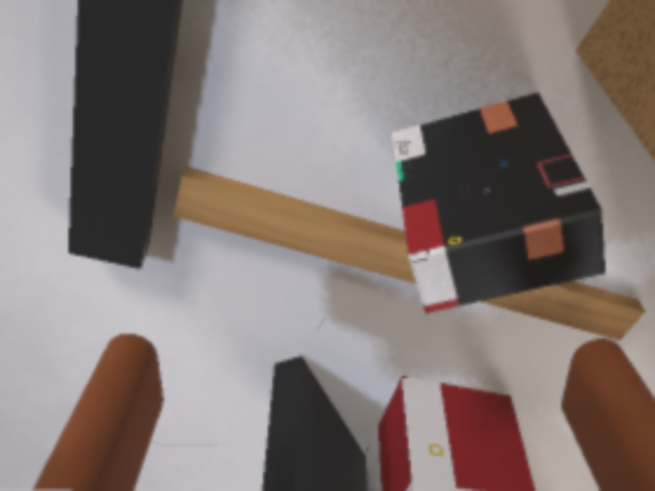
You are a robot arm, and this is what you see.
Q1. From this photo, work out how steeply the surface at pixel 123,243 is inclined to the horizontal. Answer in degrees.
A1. 0

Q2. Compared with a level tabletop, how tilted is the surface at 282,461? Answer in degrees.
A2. 90

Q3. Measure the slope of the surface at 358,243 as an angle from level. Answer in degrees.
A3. 1

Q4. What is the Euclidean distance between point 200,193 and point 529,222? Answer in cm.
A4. 9.4

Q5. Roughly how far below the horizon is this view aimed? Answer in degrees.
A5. 54

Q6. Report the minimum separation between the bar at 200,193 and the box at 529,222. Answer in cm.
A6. 1.5

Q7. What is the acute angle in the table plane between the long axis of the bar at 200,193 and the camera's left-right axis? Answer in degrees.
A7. 19

